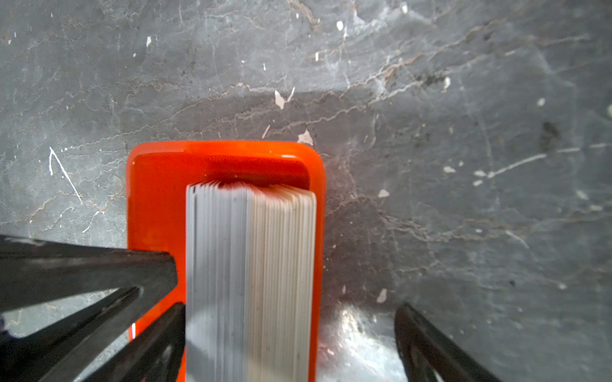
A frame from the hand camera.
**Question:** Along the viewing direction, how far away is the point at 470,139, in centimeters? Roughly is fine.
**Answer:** 9 centimeters

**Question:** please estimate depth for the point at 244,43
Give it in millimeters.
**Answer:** 121 millimeters

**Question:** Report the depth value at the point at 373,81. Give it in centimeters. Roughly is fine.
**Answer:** 10 centimeters

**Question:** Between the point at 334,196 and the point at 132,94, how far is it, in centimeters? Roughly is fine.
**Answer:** 16 centimeters

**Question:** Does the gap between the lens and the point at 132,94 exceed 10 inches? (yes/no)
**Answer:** No

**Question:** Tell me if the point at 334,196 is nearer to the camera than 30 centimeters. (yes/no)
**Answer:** Yes

